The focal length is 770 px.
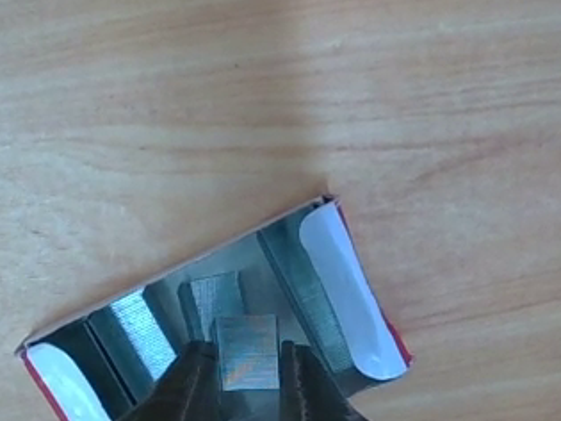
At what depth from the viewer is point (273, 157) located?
0.497 feet

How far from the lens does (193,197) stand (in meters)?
0.153

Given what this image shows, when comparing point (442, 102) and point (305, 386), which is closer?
point (305, 386)

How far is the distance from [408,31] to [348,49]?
0.038 ft

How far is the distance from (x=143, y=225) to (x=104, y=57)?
1.31 inches

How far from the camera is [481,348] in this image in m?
0.161

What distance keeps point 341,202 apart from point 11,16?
2.84 inches

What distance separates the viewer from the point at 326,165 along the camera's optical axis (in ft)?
0.499

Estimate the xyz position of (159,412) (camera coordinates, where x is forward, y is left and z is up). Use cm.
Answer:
(10.3, 1.7, -2.8)

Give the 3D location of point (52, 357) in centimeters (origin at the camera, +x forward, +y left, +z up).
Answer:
(14.6, 4.5, -2.9)

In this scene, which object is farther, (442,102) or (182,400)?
(442,102)

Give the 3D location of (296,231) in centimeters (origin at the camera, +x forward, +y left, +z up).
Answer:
(14.7, -0.3, -0.4)

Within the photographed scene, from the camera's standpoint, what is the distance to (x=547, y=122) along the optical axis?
0.498ft

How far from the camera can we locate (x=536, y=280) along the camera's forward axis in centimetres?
15.9

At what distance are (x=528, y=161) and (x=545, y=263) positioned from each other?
2.2 cm

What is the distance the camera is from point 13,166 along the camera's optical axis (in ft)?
0.492

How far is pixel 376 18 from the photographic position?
147 millimetres

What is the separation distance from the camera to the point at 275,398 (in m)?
0.154

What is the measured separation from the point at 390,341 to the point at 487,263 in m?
0.027

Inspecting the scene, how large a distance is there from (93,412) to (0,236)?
0.133ft
